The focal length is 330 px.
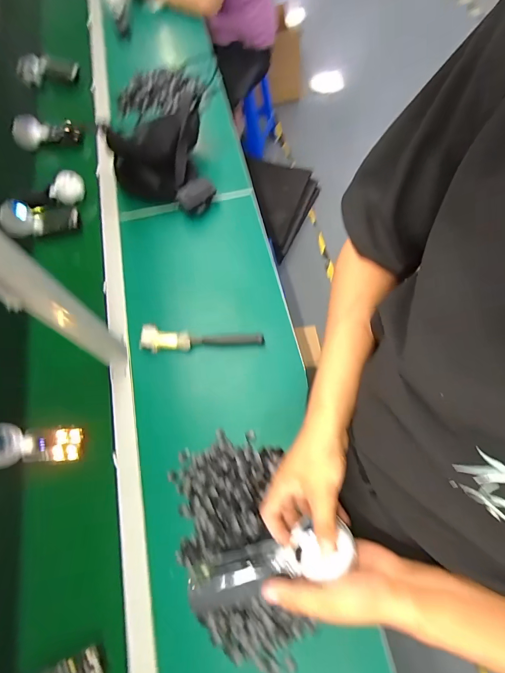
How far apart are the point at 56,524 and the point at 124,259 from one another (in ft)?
2.154

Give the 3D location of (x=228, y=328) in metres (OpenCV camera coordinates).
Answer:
(-0.055, -0.017, 0.833)

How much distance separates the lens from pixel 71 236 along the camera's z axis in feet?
2.808

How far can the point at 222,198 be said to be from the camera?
88.0cm

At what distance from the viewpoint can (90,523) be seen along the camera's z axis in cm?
82.5

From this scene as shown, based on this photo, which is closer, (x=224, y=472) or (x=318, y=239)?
(x=224, y=472)

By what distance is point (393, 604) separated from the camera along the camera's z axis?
0.272 meters

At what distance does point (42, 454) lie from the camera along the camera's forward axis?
63.4 centimetres

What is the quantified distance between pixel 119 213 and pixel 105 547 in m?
0.810

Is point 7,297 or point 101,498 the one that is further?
point 101,498

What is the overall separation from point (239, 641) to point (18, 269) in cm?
61.5

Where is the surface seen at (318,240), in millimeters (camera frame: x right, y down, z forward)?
(337, -470, 1668)

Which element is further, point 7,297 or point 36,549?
point 36,549

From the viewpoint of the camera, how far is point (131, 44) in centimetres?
128.9

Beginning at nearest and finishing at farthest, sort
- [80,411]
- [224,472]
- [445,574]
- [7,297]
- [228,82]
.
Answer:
[445,574], [7,297], [224,472], [80,411], [228,82]

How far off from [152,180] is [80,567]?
0.918m

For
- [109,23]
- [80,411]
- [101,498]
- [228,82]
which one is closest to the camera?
[101,498]

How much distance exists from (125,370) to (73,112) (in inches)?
32.04

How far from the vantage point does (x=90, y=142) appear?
102.1cm

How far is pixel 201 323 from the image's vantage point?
2.688 ft

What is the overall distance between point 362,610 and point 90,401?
0.892 meters

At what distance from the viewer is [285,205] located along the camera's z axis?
5.383 ft

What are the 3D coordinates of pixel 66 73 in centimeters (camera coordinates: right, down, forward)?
(-54.2, -77.2, 109.9)
